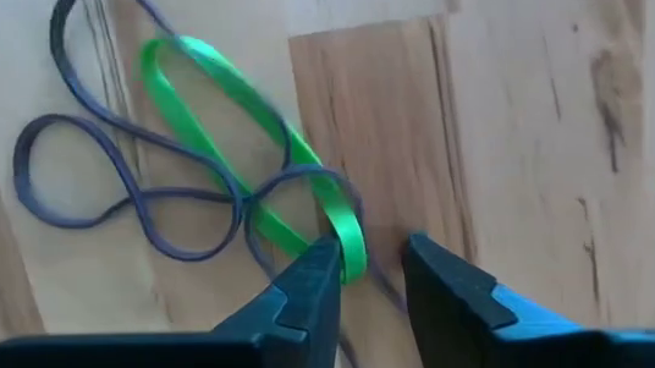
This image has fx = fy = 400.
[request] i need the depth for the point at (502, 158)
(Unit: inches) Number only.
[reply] 4
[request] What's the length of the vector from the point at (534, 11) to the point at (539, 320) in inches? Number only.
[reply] 3
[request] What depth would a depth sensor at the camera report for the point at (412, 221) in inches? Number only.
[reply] 4
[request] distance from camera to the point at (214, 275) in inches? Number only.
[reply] 4
